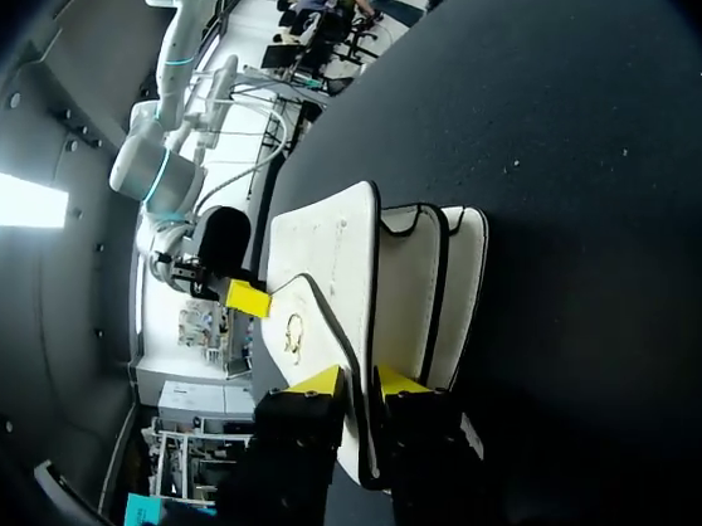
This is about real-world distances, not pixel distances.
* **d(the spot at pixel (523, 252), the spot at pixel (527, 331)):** 3 centimetres
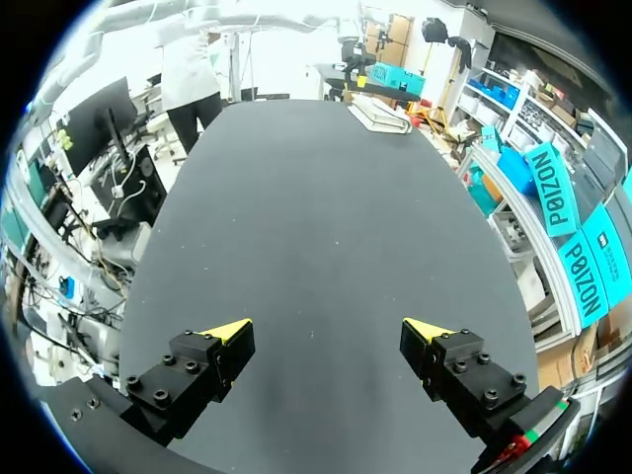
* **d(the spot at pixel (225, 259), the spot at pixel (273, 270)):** 7 centimetres
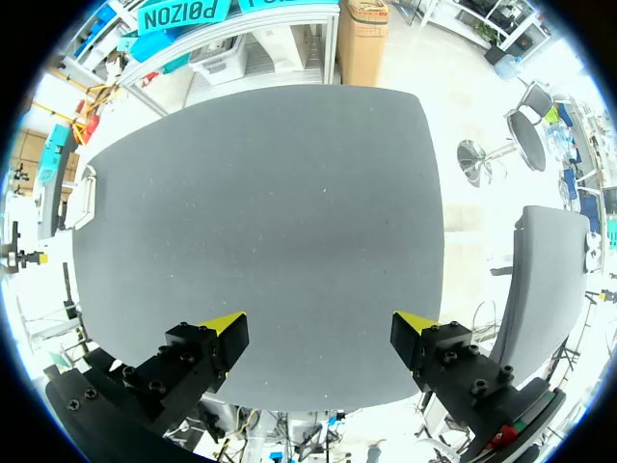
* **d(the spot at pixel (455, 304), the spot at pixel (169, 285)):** 148 centimetres
